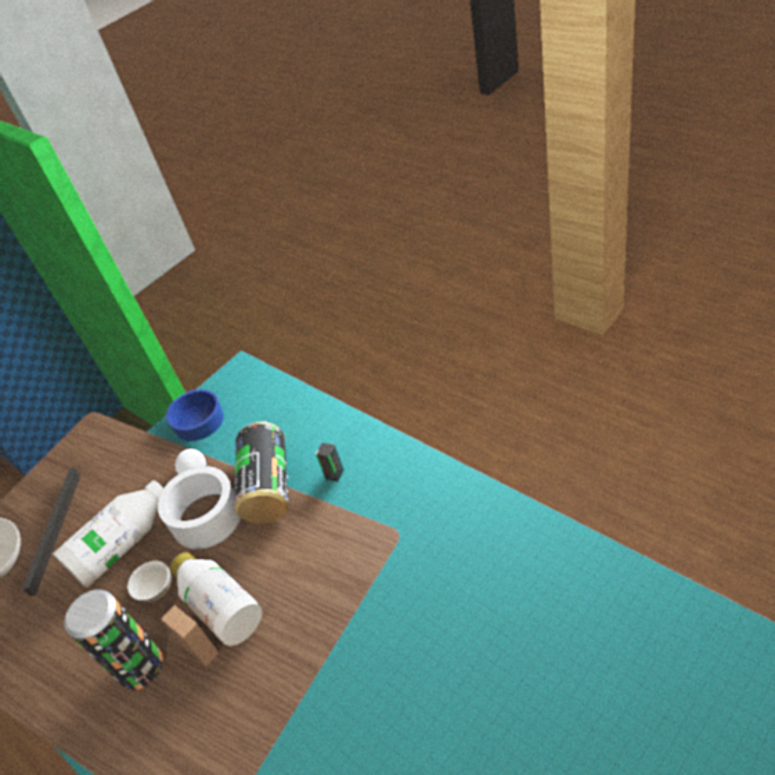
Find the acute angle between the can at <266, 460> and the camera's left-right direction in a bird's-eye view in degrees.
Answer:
Around 82°
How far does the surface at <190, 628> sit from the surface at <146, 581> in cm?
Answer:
Around 16.4 cm
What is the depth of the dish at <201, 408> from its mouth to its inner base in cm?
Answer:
Around 2.5 cm
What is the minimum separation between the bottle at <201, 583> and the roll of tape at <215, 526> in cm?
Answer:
Around 2.7 cm
